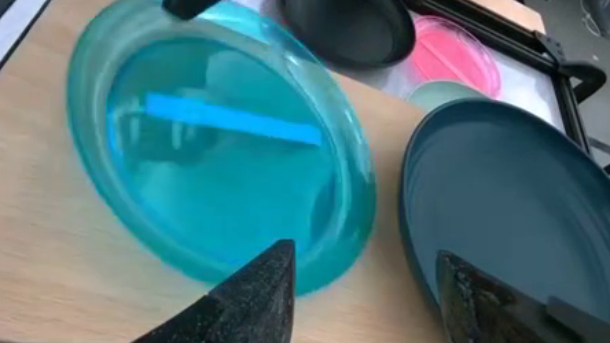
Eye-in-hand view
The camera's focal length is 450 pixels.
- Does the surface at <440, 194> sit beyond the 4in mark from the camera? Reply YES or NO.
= YES
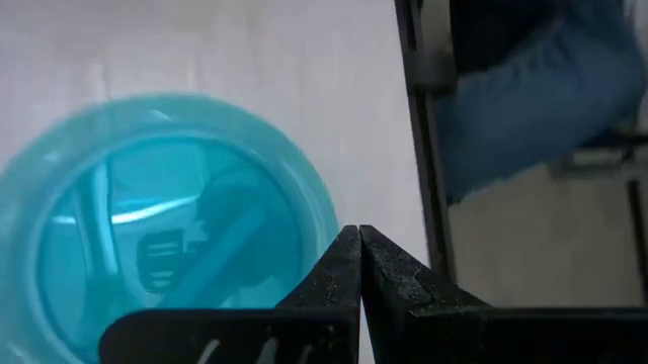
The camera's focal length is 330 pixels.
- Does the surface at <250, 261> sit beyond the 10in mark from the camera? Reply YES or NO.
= NO
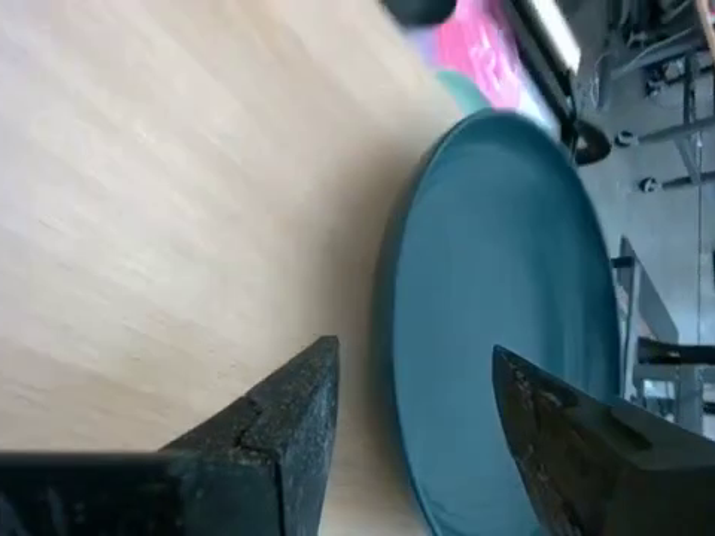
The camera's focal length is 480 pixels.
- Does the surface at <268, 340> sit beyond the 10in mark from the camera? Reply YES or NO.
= NO
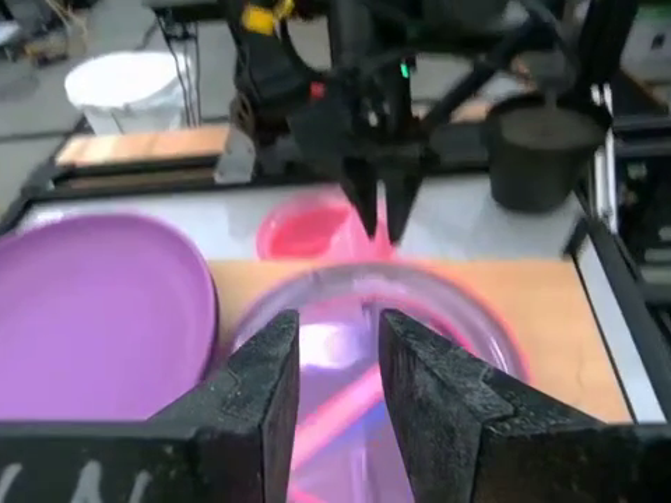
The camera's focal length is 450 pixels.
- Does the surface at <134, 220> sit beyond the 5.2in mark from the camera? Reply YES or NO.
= YES
